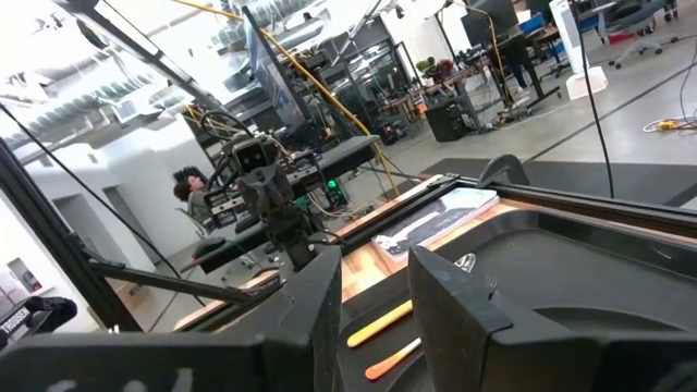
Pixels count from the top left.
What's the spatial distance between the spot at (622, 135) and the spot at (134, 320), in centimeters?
Around 306.3 centimeters.

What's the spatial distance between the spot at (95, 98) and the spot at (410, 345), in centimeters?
Around 503.9 centimeters.

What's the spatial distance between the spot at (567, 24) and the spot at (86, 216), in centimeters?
Around 613.3 centimeters.

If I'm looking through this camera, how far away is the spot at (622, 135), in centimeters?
Around 248.5 centimeters.

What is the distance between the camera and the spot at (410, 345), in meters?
Around 0.383 meters.

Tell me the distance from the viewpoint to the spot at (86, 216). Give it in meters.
Around 4.479 meters.

